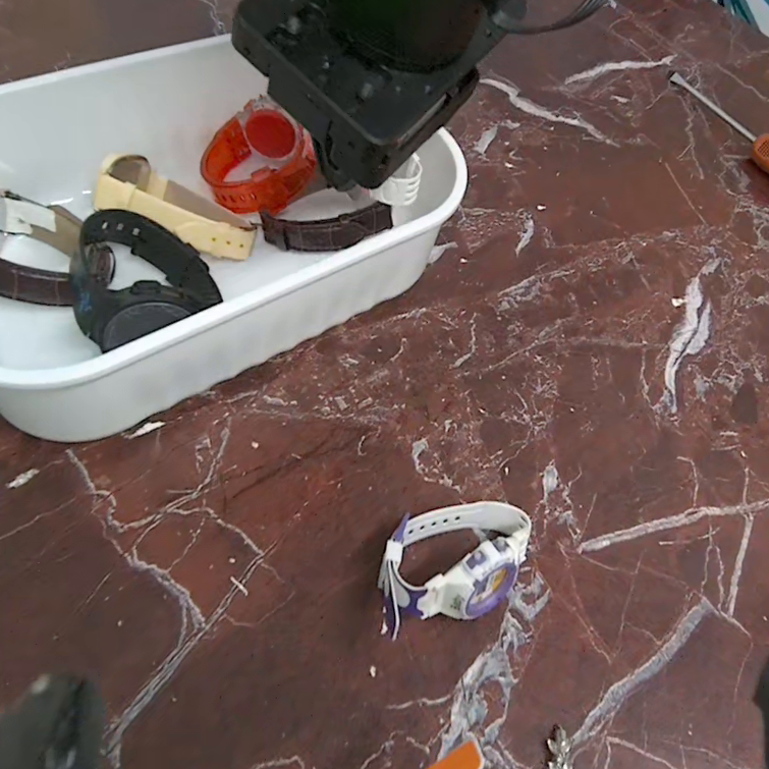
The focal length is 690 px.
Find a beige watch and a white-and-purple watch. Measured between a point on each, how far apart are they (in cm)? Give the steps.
Beige watch: at (132, 188), depth ~ 33.6 cm
White-and-purple watch: at (464, 591), depth ~ 26.0 cm
Offset across the image ~ 22.2 cm
Depth offset = 33.6 - 26.0 = 7.6 cm
Total distance = sqrt(offset across the image**2 + depth offset**2) = sqrt(22.2**2 + 7.6**2) = 23.5 cm
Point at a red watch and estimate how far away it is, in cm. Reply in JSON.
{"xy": [261, 132], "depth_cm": 39.3}
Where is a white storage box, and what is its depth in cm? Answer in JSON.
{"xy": [23, 138], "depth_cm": 33.5}
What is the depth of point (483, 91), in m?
0.510
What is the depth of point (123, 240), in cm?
33.3
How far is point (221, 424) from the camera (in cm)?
31.2
